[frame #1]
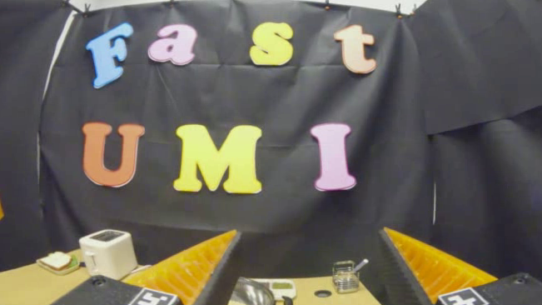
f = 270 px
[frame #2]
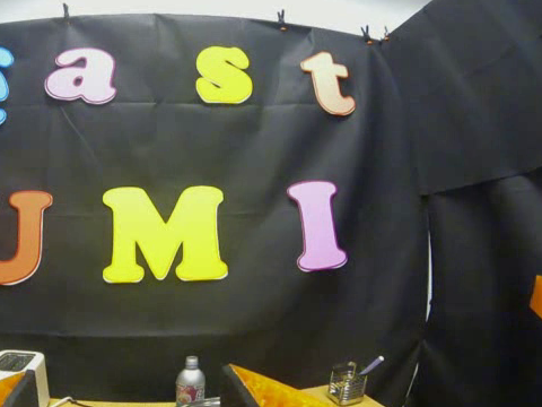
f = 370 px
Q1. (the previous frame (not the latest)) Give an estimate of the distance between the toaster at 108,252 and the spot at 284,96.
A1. approx. 0.969 meters

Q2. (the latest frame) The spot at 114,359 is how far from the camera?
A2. approx. 0.794 meters

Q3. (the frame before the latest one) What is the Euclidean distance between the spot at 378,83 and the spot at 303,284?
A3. approx. 0.953 meters

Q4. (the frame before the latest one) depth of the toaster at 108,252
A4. approx. 0.683 meters

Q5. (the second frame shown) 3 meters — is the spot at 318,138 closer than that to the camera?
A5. yes

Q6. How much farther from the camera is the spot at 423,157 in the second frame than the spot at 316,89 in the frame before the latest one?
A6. 0.169 meters

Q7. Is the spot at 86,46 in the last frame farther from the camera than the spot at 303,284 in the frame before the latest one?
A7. yes

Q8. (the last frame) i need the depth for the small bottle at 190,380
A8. approx. 0.613 meters

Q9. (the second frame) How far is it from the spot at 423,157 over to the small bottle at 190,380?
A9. approx. 1.104 meters

